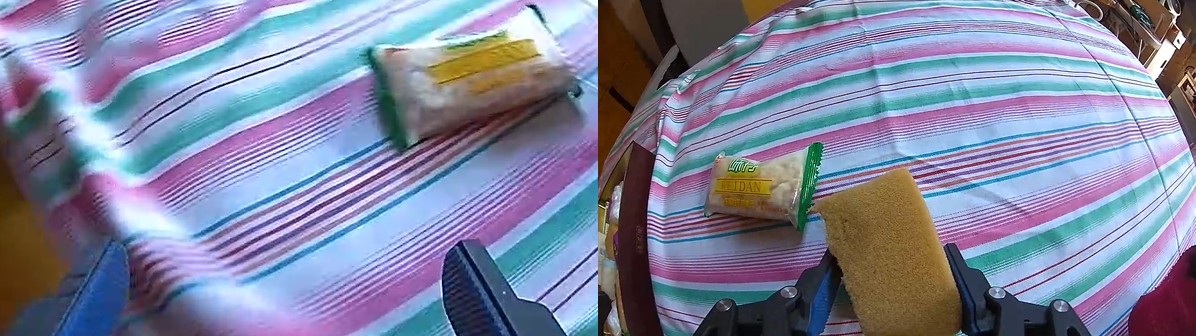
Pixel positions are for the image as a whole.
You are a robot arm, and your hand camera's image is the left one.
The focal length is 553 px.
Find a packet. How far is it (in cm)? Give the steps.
Location: (476, 84)
Edges: (459, 37), (487, 118)
Size in pixels = √((487 − 459)² + (118 − 37)²) = 86 px
Physical size ≈ 4.1 cm
Depth = focal length × physical size / size in pixels = 553 × 4.1 / 86 = 26.4 cm
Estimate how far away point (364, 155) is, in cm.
25.3
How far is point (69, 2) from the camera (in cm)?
36.1
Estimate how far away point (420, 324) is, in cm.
19.7
